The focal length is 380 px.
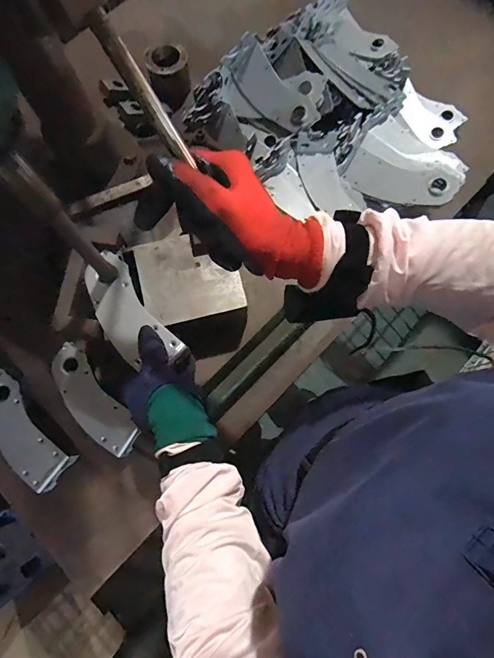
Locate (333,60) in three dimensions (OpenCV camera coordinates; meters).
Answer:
(0.152, -0.471, 0.661)

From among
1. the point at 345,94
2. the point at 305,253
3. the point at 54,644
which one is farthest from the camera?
the point at 54,644

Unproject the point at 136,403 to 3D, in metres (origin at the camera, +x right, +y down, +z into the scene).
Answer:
(-0.122, 0.082, 0.416)

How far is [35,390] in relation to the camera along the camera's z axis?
1.938 ft

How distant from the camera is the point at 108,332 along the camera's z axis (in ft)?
1.518

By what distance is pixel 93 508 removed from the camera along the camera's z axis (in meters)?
0.550

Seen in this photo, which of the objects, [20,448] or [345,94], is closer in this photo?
[20,448]

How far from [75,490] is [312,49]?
0.815 meters

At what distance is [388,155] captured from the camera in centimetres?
61.2

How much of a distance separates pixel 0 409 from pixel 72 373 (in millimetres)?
108

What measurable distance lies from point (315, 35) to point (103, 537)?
2.867 feet

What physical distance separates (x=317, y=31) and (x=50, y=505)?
0.872 m

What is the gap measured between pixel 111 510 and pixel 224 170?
505mm

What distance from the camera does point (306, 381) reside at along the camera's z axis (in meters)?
1.357

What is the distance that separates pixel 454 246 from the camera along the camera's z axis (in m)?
0.287

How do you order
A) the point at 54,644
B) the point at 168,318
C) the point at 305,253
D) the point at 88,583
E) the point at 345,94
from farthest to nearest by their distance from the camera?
the point at 54,644
the point at 345,94
the point at 88,583
the point at 168,318
the point at 305,253

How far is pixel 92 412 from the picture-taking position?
0.546m

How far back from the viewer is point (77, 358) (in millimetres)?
569

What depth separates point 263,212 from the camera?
10.83 inches

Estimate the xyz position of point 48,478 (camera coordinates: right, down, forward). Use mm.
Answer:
(-276, 208, 524)

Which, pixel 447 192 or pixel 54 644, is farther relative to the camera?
pixel 54 644

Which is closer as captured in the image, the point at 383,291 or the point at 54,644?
the point at 383,291

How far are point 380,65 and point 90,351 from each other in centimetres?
70.3
